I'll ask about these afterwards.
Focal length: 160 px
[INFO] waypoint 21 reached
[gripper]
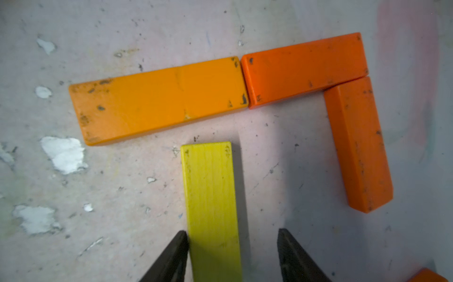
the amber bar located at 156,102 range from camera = 8.5 centimetres
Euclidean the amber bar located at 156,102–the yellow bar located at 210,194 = 5.6 centimetres
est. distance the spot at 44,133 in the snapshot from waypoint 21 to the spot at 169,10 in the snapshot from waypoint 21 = 9.8 centimetres
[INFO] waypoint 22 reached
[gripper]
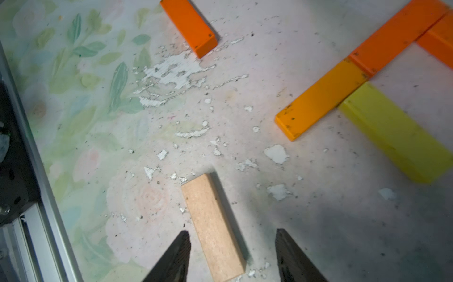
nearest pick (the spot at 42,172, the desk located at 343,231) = the desk located at 343,231
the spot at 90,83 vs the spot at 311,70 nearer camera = the spot at 311,70
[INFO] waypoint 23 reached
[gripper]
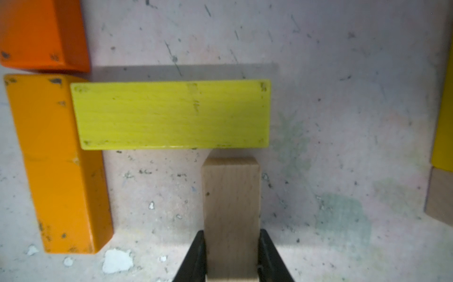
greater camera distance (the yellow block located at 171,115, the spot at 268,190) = the spot at 268,190
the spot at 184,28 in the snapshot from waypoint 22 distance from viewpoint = 19.1 centimetres
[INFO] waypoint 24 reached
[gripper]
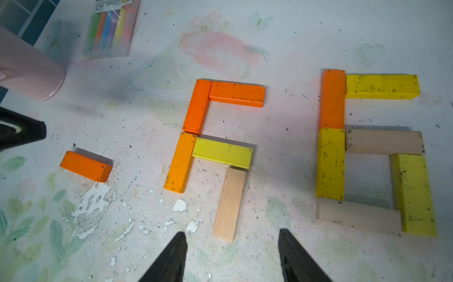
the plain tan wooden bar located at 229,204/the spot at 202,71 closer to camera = the plain tan wooden bar located at 229,204
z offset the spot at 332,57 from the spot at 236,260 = 4.7 centimetres
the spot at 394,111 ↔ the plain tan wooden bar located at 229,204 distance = 26.9 centimetres
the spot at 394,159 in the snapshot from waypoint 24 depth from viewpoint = 21.0 centimetres
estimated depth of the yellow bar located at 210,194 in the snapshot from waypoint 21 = 8.9 centimetres
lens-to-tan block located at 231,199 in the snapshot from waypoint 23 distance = 7.7 centimetres
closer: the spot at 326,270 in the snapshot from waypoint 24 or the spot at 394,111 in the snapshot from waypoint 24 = the spot at 326,270 in the snapshot from waypoint 24
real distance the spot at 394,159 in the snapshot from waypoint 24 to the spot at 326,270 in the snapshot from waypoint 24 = 16.2 centimetres
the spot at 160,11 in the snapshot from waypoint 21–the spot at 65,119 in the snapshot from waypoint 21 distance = 8.2 centimetres
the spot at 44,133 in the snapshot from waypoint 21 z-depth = 8.7 centimetres
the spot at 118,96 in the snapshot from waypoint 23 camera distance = 7.2 centimetres
